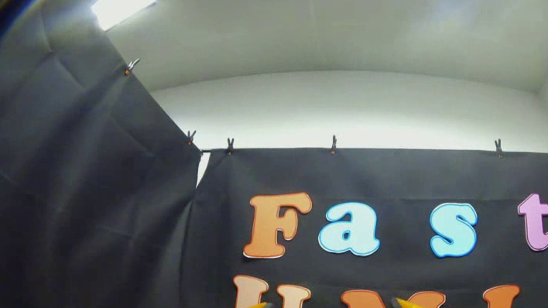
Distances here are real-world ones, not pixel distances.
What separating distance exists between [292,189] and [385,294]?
0.357m

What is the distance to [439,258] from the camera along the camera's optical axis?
39.5cm

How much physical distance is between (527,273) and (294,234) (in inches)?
23.83

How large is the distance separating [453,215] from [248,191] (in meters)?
0.513

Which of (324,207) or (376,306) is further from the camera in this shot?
(324,207)

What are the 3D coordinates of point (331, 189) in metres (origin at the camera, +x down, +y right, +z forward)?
(0.099, 0.139, 0.582)

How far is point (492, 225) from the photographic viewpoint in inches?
15.06

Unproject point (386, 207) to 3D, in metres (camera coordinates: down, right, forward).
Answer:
(0.136, 0.254, 0.507)

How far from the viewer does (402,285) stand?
0.396m

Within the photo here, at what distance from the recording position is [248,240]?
0.568 metres

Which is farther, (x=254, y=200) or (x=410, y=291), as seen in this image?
(x=254, y=200)

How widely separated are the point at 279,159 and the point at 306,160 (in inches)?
3.00

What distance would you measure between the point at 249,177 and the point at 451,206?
0.522m

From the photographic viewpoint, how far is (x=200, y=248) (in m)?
0.578

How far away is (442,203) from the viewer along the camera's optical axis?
0.459 m

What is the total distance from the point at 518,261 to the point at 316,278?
502 millimetres

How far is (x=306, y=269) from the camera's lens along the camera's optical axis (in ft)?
1.611

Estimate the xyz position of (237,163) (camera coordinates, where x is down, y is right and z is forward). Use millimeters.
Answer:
(30, -107, 707)

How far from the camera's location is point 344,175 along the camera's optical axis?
593 mm

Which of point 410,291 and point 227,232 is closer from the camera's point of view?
point 410,291

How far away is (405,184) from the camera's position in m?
0.522
